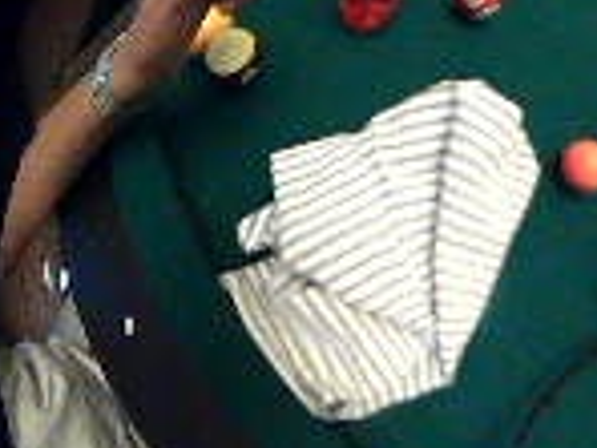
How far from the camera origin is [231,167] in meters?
0.312

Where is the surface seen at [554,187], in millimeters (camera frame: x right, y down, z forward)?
(265, -48, 248)

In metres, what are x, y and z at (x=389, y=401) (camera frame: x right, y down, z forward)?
(0.060, 0.139, 0.211)

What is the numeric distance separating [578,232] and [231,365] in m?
0.361

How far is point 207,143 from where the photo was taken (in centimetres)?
32.5

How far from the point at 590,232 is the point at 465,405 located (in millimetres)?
239

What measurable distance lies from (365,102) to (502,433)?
14.13 inches

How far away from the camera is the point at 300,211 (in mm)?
245

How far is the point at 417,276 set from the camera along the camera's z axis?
8.36 inches

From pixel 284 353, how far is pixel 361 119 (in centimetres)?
22.5

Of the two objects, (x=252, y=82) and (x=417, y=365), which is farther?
(x=252, y=82)

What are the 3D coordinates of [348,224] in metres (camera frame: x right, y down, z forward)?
(0.036, 0.000, 0.229)

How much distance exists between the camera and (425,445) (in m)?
0.212

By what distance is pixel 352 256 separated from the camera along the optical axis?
0.732 ft

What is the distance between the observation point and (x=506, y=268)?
23.9 centimetres

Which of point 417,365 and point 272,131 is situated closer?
point 417,365

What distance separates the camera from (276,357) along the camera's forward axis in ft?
0.755

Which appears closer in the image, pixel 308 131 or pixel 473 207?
pixel 473 207

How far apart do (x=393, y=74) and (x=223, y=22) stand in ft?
0.637

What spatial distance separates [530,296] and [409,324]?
0.136 meters

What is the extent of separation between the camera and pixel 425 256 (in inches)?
8.37
